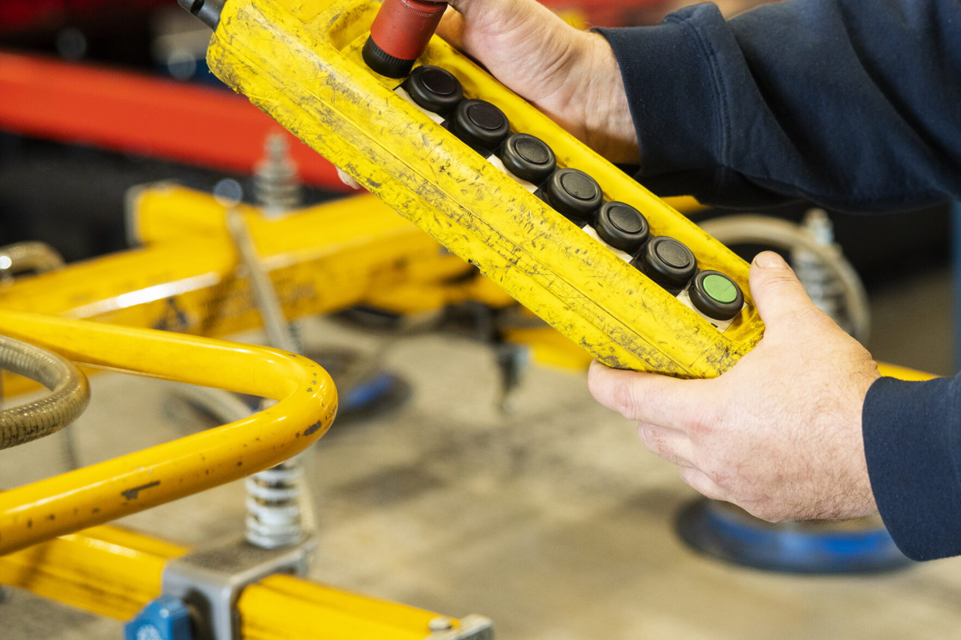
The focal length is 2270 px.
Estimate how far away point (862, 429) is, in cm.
117.1
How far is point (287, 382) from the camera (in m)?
1.279
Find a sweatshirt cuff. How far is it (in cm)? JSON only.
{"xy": [917, 469], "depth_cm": 115.5}
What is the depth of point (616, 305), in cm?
127.4
